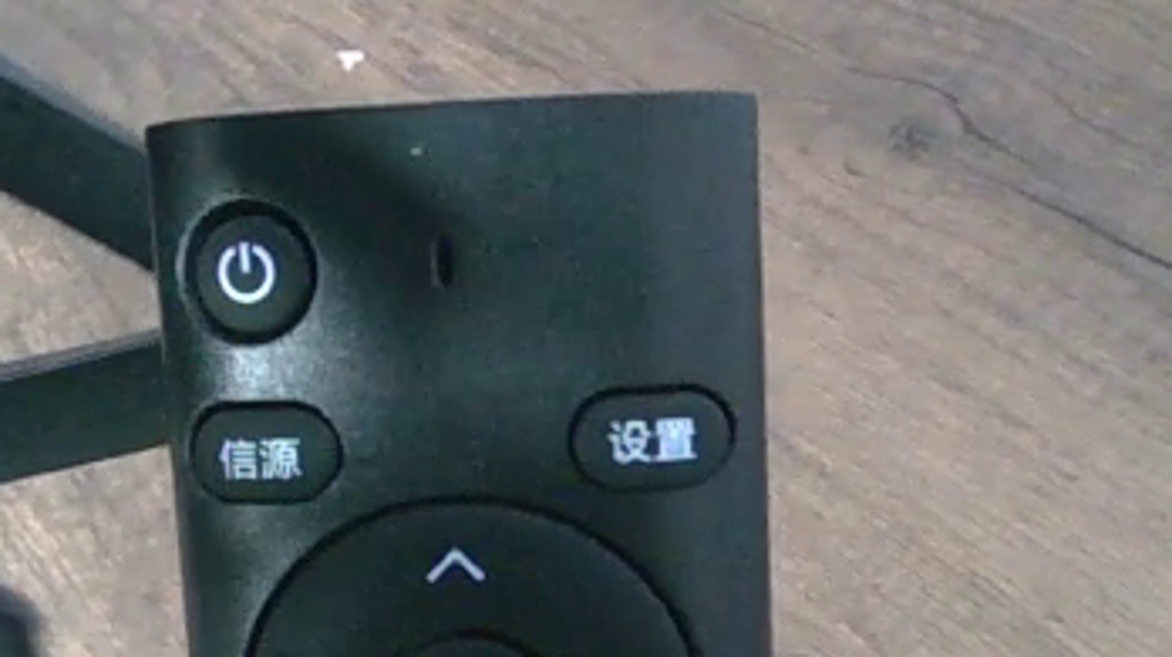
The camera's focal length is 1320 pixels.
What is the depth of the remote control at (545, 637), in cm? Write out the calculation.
Physical size ≈ 3.7 cm
Edge pixels: (193, 649), (769, 630)
Apparent size = √((769 - 193)² + (649 - 630)²) = 576 px
Distance from the camera = focal length · physical size / apparent size = 1320 · 3.7 / 576 = 8.5 cm
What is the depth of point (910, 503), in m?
0.297
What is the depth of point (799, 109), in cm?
36.0
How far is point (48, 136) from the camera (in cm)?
13.0
